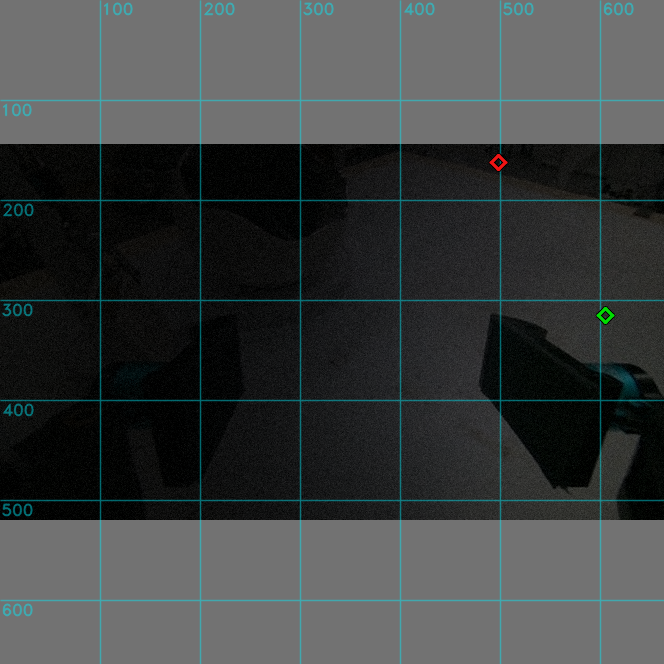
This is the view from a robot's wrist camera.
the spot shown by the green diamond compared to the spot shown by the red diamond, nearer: The spot shown by the green diamond.
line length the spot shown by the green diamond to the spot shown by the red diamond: 2916 millimetres.
